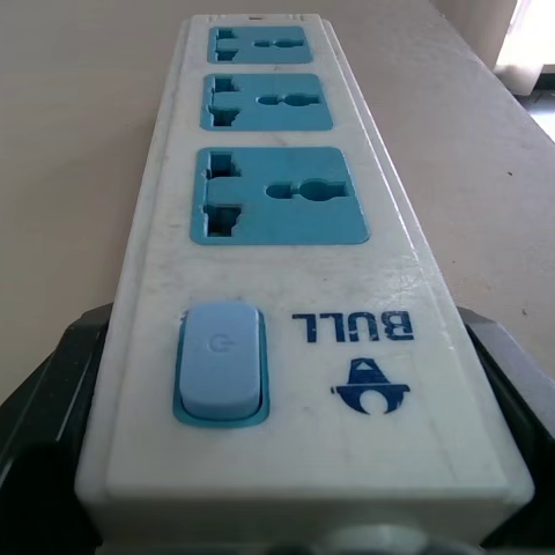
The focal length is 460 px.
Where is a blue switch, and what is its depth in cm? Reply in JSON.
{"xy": [221, 364], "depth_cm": 6.1}
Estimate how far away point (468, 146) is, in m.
0.174
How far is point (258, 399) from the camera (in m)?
0.059
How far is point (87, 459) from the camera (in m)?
0.059
